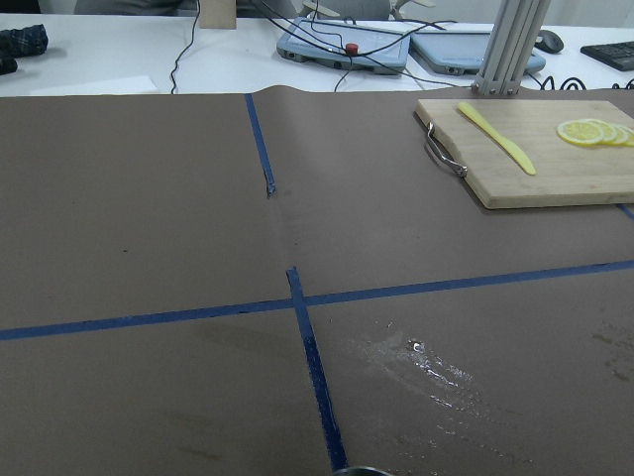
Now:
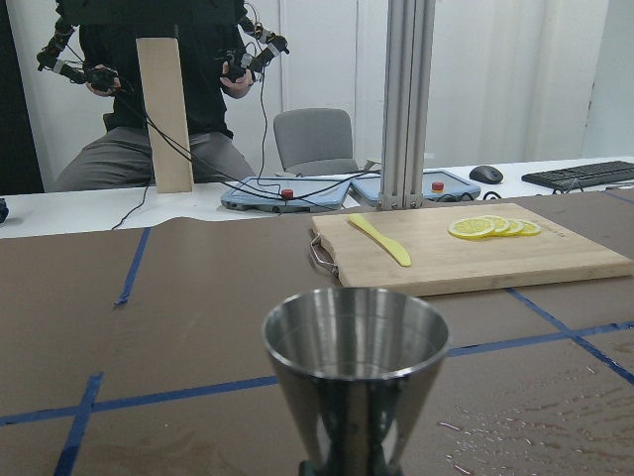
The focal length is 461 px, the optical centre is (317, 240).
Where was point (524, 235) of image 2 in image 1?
[627, 146]
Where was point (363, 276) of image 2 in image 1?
[495, 183]
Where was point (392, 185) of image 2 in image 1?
[496, 69]
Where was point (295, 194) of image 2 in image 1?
[360, 50]
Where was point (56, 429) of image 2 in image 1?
[287, 320]
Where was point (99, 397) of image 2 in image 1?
[305, 291]
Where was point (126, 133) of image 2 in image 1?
out of view
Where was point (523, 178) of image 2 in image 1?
[582, 50]
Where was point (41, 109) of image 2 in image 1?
out of view
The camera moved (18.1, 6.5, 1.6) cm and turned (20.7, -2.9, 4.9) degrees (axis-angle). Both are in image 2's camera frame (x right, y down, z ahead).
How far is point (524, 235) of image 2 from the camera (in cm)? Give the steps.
In image 1: (627, 146)
Lens distortion: small
Corrected for the turn = (627, 146) rotated by (-20.7, 2.9, -4.9) degrees = (654, 286)
Disparity in x = 654 - 524 = 130 px
Pixels from centre = 654 - 317 = 337 px
Depth = (focal length * move right - pixels from centre * move ahead) / disparity = (461 * 18.1 - 337 * 1.6) / 130 = (8344.1 - 539.2) / 130 = 7804.9 / 130 = 60.0 cm
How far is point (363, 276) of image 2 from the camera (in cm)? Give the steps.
In image 1: (495, 183)
Lens distortion: small
Corrected for the turn = (495, 183) rotated by (-20.7, 2.9, -4.9) degrees = (527, 335)
Disparity in x = 527 - 363 = 164 px
Pixels from centre = 527 - 317 = 210 px
Depth = (focal length * move right - pixels from centre * move ahead) / disparity = (461 * 18.1 - 210 * 1.6) / 164 = (8344.1 - 336) / 164 = 8008.1 / 164 = 48.8 cm
